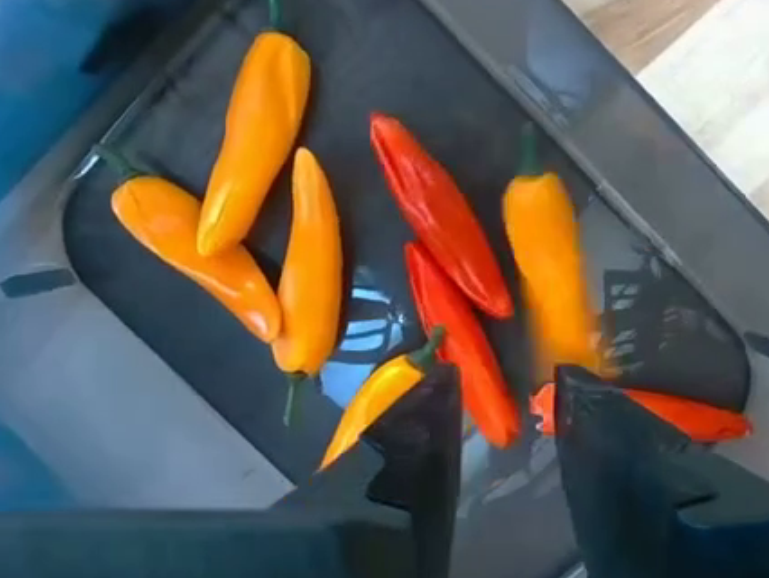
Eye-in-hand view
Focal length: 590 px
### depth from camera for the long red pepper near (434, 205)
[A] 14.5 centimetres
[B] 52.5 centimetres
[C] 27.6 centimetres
[A] 14.5 centimetres

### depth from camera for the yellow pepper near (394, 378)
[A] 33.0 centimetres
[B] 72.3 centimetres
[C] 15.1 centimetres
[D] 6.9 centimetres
[C] 15.1 centimetres

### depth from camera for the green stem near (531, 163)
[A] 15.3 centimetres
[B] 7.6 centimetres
[A] 15.3 centimetres

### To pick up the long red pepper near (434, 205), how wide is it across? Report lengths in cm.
1.5 centimetres

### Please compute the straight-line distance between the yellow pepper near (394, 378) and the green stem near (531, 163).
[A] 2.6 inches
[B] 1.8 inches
[A] 2.6 inches

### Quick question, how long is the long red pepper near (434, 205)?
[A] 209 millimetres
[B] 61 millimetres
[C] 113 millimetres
[B] 61 millimetres

